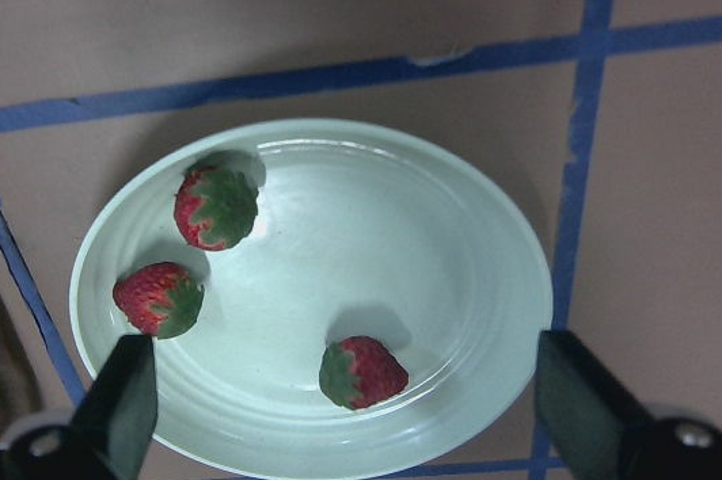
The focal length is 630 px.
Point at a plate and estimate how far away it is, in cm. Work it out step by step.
Location: (383, 237)
Endpoints: (69, 300), (551, 300)
Size in the image = 551 − 69 = 482 px
Real size ≈ 19.1 cm
Distance = focal length × real size ÷ size in the image = 630 × 19.1 ÷ 482 = 25.0 cm
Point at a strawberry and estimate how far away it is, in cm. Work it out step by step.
Location: (361, 373)
Endpoints: (320, 387), (393, 357)
Size in the image = √((393 − 320)² + (387 − 357)²) = 79 px
Real size ≈ 3.6 cm
Distance = focal length × real size ÷ size in the image = 630 × 3.6 ÷ 79 = 28.7 cm
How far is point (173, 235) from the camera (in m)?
0.259
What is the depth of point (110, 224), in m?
0.241
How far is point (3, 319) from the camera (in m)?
0.296
